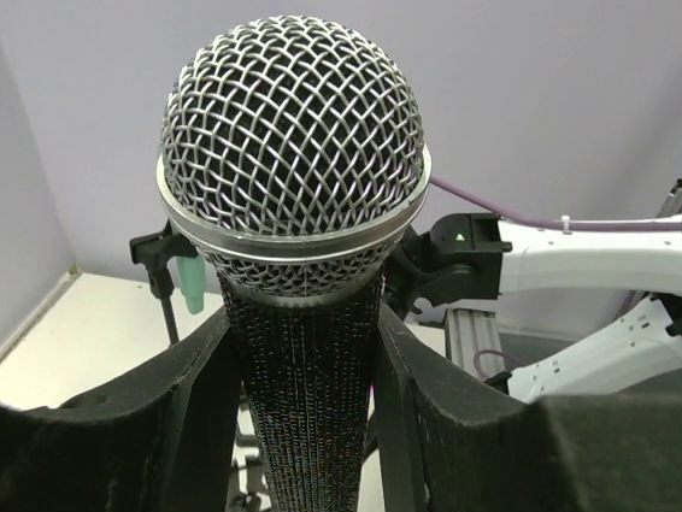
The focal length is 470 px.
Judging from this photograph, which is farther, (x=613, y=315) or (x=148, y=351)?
(x=613, y=315)

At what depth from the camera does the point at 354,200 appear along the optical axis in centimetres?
8.0

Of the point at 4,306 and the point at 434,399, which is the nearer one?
the point at 434,399

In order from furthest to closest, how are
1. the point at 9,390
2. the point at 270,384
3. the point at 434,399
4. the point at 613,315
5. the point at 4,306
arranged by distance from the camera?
the point at 613,315
the point at 4,306
the point at 9,390
the point at 270,384
the point at 434,399

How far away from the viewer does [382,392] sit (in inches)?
4.50

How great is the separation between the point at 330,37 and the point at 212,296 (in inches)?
33.42

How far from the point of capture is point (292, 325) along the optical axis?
0.332 ft

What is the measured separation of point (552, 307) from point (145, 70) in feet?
2.60

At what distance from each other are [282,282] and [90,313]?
0.86 metres

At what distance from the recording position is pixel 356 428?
135 mm

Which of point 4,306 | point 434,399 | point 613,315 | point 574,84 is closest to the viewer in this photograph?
point 434,399

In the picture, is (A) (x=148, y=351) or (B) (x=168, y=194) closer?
(B) (x=168, y=194)

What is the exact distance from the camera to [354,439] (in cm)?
14.0

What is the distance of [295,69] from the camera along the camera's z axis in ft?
0.25

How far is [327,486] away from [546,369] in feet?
1.53

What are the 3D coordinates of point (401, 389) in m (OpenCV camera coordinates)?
(0.011, 0.024, 0.084)

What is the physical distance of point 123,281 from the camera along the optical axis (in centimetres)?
90.2

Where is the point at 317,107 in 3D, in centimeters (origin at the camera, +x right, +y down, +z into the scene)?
(-0.4, -2.4, 7.5)

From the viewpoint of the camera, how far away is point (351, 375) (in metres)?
0.12

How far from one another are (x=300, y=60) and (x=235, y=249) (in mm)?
33

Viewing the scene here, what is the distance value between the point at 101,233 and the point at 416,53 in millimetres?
657

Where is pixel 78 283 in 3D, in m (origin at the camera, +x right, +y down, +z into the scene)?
(-0.502, 0.053, 0.886)

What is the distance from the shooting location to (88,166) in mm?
806
